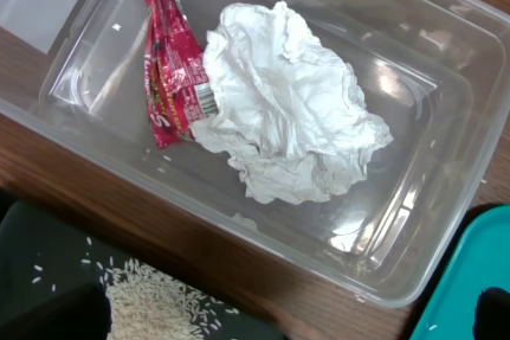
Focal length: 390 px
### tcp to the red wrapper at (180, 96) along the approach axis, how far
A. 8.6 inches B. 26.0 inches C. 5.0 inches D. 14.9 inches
A.

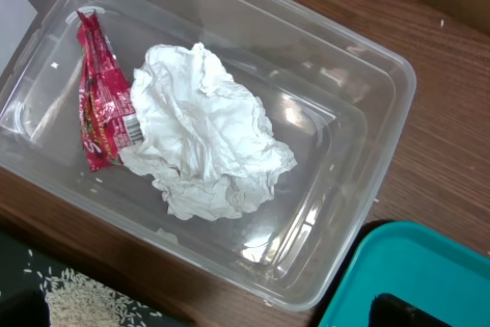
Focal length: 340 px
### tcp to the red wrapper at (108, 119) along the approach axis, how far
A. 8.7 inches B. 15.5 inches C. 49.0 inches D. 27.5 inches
A.

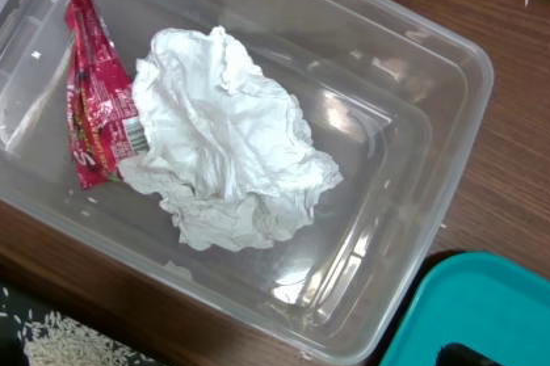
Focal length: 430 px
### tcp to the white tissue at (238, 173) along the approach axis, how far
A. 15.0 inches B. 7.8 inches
B.

